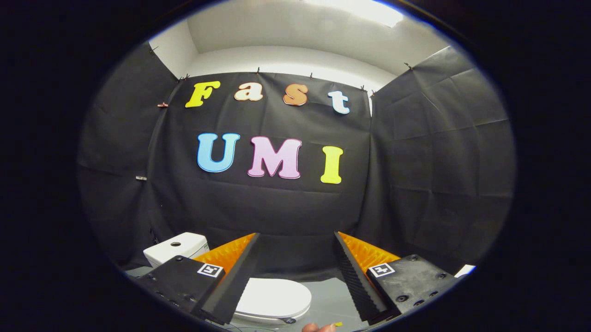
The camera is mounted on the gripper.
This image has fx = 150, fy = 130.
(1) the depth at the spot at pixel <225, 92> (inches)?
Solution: ~39.3 inches
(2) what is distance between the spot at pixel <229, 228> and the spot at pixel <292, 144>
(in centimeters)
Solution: ~80.9 centimeters
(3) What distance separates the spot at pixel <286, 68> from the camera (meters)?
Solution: ~1.152 meters
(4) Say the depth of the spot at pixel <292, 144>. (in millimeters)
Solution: ~1036 millimeters
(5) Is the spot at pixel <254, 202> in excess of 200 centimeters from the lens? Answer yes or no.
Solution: No
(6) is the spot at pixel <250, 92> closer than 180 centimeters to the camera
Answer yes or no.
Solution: Yes
